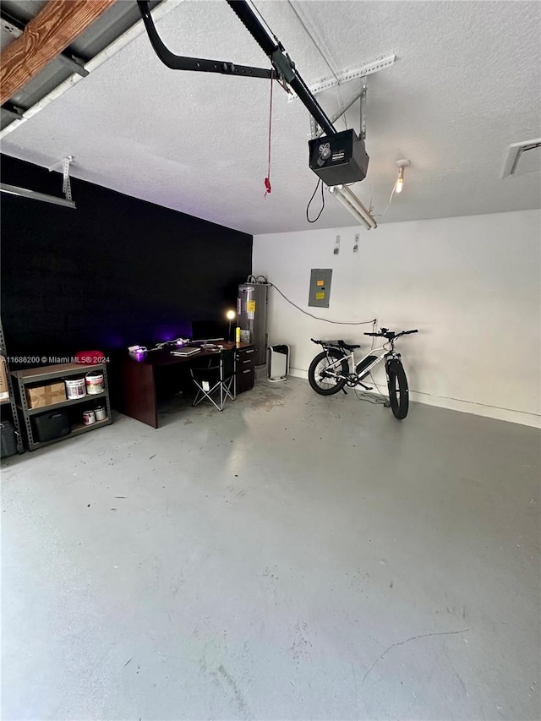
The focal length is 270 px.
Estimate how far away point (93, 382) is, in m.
2.875
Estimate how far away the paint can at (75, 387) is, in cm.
272.3
